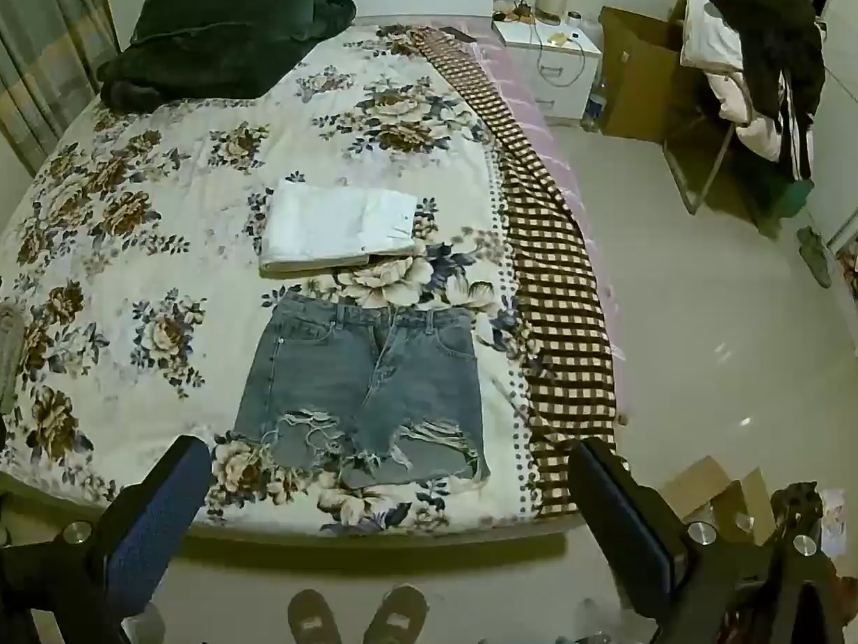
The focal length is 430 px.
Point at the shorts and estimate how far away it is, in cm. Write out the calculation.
Pixel: (365, 395)
Edges: (246, 384), (480, 405)
Apparent size = sqrt((480 - 246)**2 + (405 - 384)**2) = 235 px
Physical size ~ 45.4 cm
Depth = focal length * physical size / apparent size = 430 * 45.4 / 235 = 83.1 cm
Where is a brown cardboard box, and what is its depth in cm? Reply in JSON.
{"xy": [652, 87], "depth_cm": 160.5}
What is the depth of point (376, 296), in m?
0.883
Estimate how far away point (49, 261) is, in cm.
98.2
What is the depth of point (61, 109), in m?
1.415
